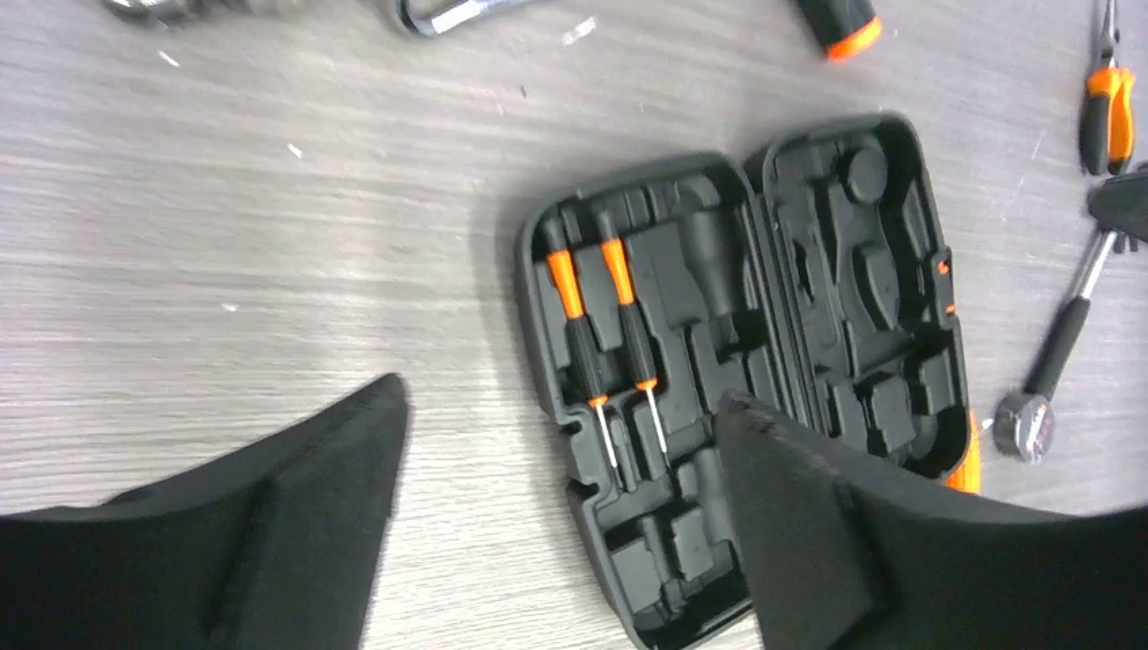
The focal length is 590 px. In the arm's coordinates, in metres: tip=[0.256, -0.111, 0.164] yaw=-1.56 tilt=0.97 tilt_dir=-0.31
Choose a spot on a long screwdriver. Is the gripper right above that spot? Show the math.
Long screwdriver: at (580, 331)
Spot straight below the gripper: (435, 372)
Offset right in the picture ≈ 0.065 m
Offset up in the picture ≈ 0.020 m
Picture right, in the arm's axes = (cos(yaw), sin(yaw)) = (cos(-1.56), sin(-1.56)) = (0.011, -1.000)
Picture up, in the arm's axes = (-sin(yaw), cos(yaw)) = (1.000, 0.011)
Move = offset right * picture right + offset up * picture up = 0.065 * (0.011, -1.000) + 0.020 * (1.000, 0.011) = (0.021, -0.065) m
New position = tip + move = (0.256, -0.111) + (0.021, -0.065) = (0.277, -0.176) m
Length of the move = sqrt(0.021^2 + (-0.065)^2) = 0.068 m
Lined up (within 0.02 m)? 0.068 >= 0.02, so no
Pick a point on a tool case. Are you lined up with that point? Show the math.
Tool case: at (791, 256)
Spot straight below the gripper: (435, 372)
Offset right in the picture ≈ 0.206 m
Offset up in the picture ≈ 0.067 m
Picture right, in the arm's axes = (cos(yaw), sin(yaw)) = (cos(-1.56), sin(-1.56)) = (0.011, -1.000)
Picture up, in the arm's axes = (-sin(yaw), cos(yaw)) = (1.000, 0.011)
Move = offset right * picture right + offset up * picture up = 0.206 * (0.011, -1.000) + 0.067 * (1.000, 0.011) = (0.069, -0.205) m
New position = tip + move = (0.256, -0.111) + (0.069, -0.205) = (0.325, -0.316) m
Length of the move = sqrt(0.069^2 + (-0.205)^2) = 0.216 m
Lined up (within 0.02 m)? 0.216 >= 0.02, so no
